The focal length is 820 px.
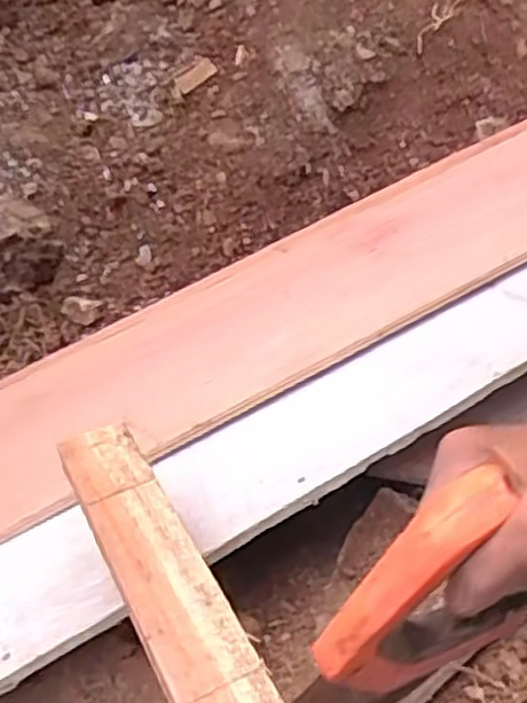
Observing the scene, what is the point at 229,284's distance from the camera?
3.460 feet

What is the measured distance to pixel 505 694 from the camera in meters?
0.621

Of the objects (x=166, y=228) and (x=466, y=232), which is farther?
(x=166, y=228)

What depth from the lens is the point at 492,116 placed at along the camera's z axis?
117.4 centimetres

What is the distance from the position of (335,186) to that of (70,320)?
15.80 inches

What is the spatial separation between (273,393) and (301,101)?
504 mm

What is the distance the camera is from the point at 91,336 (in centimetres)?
106.6

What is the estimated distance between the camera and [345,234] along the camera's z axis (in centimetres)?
106.6

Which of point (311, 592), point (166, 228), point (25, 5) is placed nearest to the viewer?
point (311, 592)

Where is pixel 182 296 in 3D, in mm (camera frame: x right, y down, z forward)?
(-102, -70, 1074)

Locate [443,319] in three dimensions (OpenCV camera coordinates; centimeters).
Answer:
(18.9, -3.4, 84.3)

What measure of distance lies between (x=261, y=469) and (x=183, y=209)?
488mm

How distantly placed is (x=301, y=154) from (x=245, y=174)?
84 millimetres

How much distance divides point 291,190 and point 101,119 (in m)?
0.276

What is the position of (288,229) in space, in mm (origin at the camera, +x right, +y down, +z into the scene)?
(36, -167, 1140)

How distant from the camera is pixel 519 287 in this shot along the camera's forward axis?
2.778ft

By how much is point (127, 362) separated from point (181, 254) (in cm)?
20.1

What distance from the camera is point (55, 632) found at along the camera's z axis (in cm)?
66.1

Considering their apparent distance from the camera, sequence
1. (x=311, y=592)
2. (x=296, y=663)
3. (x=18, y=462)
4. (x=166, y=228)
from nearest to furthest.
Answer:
(x=296, y=663) < (x=311, y=592) < (x=18, y=462) < (x=166, y=228)

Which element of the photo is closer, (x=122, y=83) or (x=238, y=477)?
(x=238, y=477)

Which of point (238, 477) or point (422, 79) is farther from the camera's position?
point (422, 79)

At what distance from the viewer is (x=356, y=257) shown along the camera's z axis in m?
0.990

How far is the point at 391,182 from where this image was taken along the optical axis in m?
1.153
